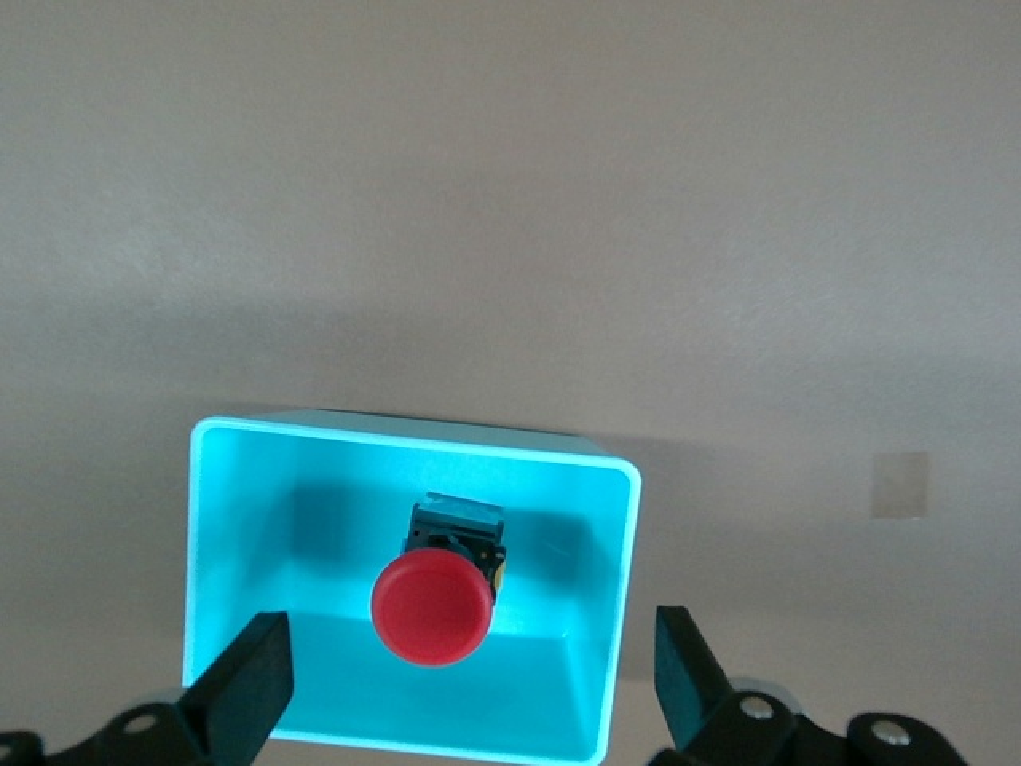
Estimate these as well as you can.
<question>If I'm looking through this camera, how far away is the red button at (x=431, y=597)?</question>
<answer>18.8 cm</answer>
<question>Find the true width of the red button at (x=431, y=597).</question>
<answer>3.7 cm</answer>
